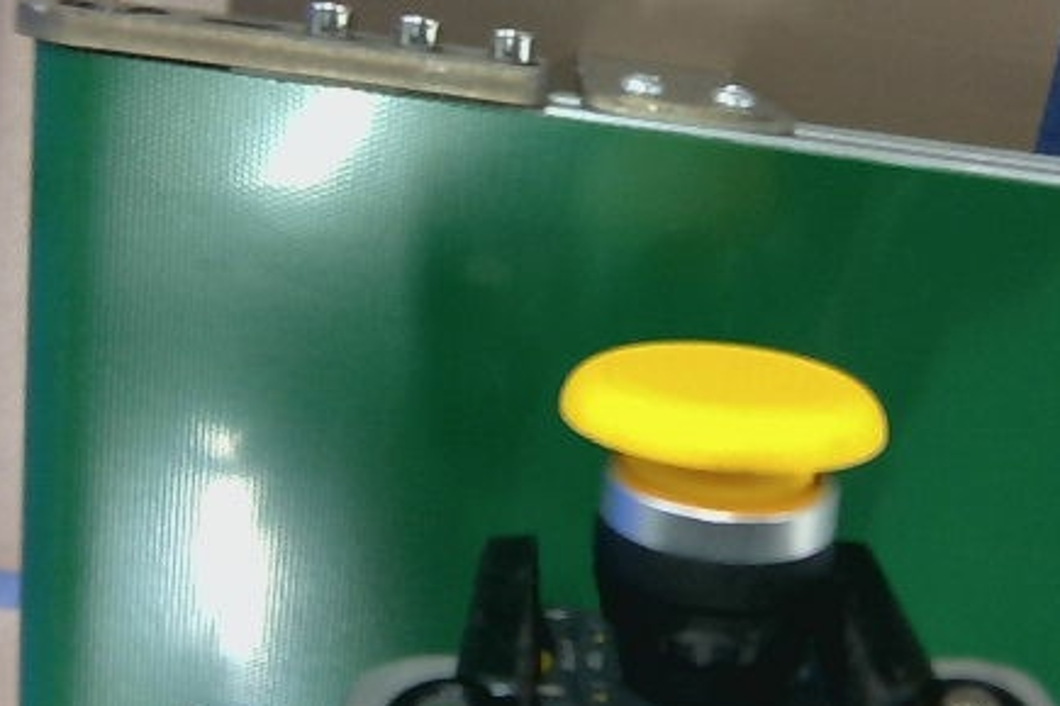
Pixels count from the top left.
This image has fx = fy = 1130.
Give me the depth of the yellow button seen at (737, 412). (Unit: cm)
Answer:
Approximately 14.0 cm.
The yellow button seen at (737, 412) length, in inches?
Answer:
Approximately 1.6 in.
